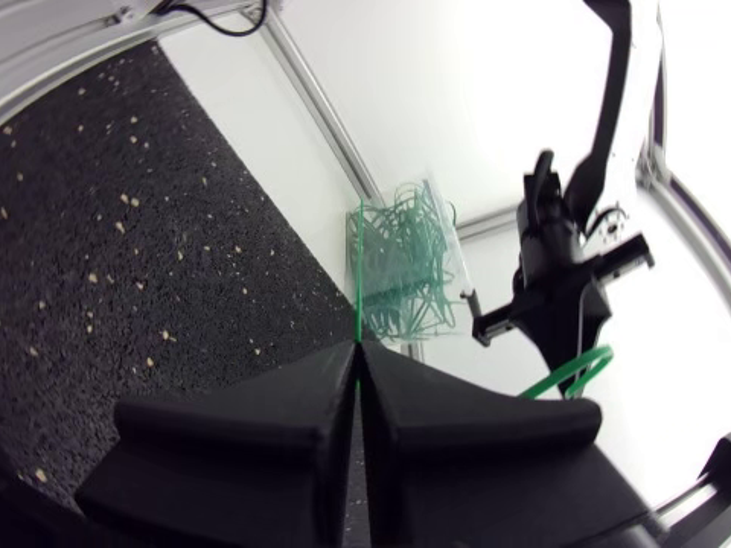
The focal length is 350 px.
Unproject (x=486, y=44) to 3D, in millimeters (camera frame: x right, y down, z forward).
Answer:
(240, -445, 539)

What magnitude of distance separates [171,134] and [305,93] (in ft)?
1.417

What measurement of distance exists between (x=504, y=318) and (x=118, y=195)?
0.296 meters

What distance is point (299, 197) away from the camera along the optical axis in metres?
0.454

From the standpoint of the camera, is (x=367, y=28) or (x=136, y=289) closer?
(x=136, y=289)

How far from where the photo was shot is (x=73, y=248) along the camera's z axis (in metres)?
0.131

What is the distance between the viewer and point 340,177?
67.8cm

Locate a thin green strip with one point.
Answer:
(358, 317)

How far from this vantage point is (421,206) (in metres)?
0.535

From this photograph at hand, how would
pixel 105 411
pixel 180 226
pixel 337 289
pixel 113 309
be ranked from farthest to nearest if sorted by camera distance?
pixel 337 289
pixel 180 226
pixel 113 309
pixel 105 411

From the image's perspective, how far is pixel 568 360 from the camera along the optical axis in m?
0.189

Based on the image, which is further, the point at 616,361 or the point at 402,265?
the point at 616,361

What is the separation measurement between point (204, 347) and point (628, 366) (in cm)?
69.3

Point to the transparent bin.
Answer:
[407,259]

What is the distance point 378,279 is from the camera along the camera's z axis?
0.492m

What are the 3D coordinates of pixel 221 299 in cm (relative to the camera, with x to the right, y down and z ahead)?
(-10.6, 1.9, 24.0)

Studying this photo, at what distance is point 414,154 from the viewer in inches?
28.82

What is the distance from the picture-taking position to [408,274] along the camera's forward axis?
0.467 metres

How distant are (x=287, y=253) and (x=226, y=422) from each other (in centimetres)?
32.6
